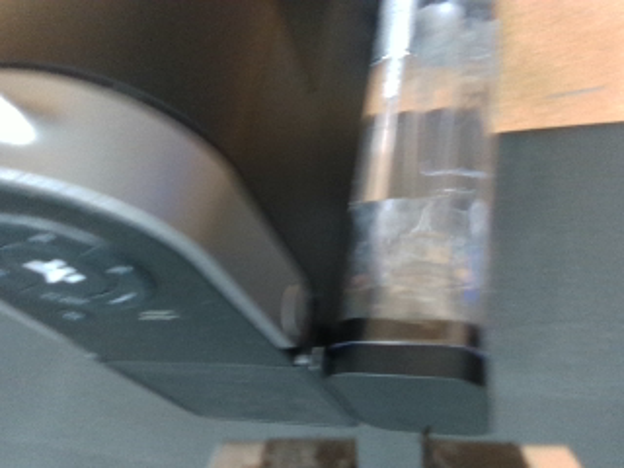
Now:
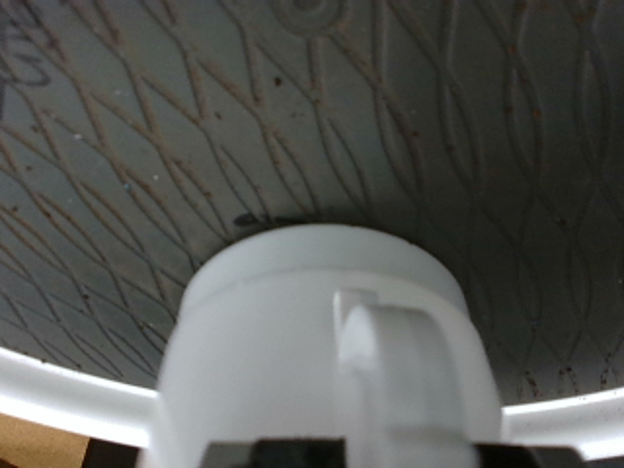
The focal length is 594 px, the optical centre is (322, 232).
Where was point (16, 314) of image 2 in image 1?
out of view
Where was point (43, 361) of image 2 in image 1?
out of view
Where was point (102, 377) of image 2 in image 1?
out of view
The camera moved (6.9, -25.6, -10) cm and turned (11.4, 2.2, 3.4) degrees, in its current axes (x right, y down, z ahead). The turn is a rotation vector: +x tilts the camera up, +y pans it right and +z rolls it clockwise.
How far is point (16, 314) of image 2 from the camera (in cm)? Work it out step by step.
Same point in image 1: out of view, so can't triangulate
Depth by eye ≈ 14.7 cm
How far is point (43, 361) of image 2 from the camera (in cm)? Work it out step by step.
Same point in image 1: out of view, so can't triangulate
Depth by eye ≈ 16.2 cm
